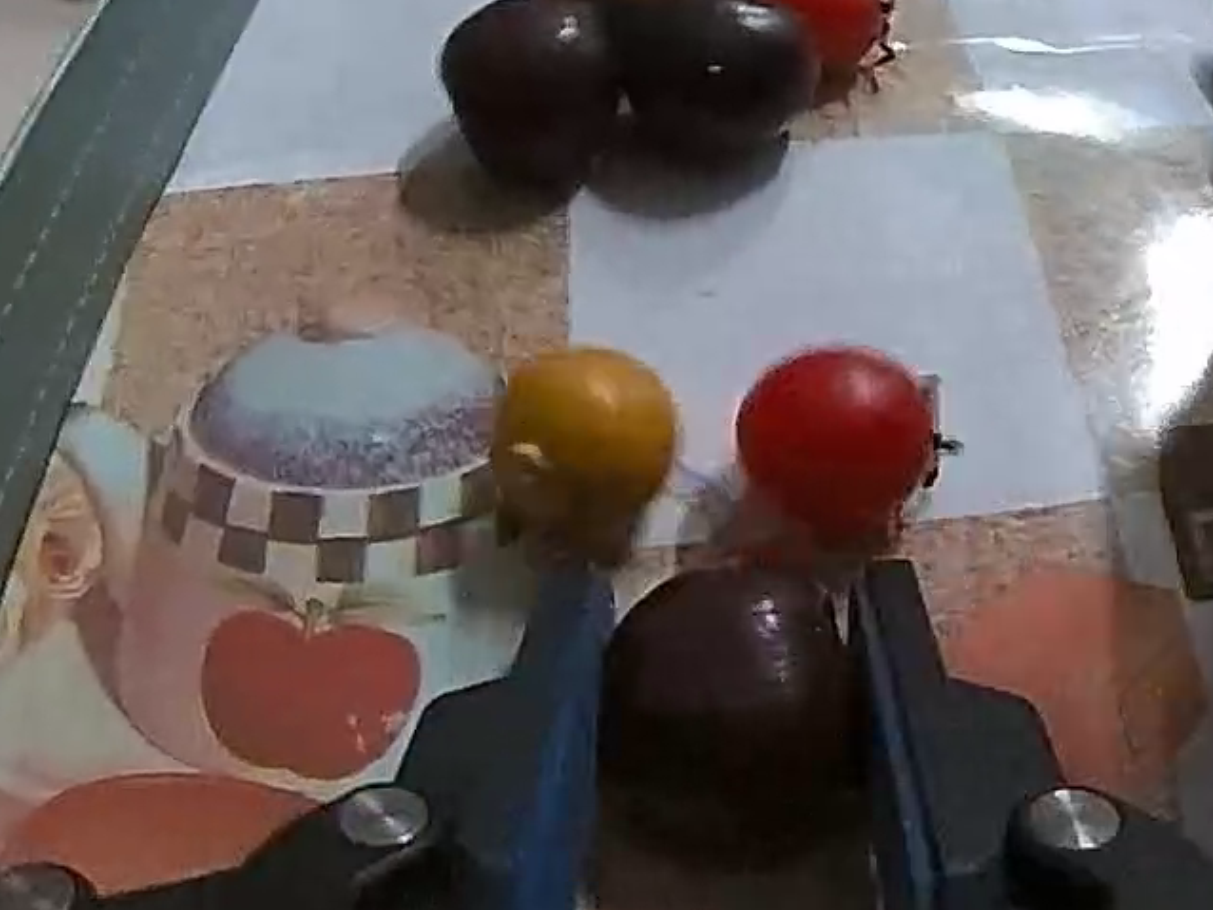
Q1. If the image were spun half a turn in its own plane, would the red tomato at (x=837, y=437) lie to the right or left of the yellow tomato at (x=584, y=428)?
(A) right (B) left
A1. B

Q2. Suppose a light puff of air blows the red tomato at (x=837, y=437) slightly toward the camera's right. Do the red tomato at (x=837, y=437) and the yellow tomato at (x=584, y=428) end up further apart or closer together?
(A) closer together (B) further apart
A2. B

Q3. Viewed in portrait after a clockwise quarter-turn, does the green-rimmed white tray at (x=96, y=139) lie toward the bottom or top?
(A) bottom (B) top
A3. B

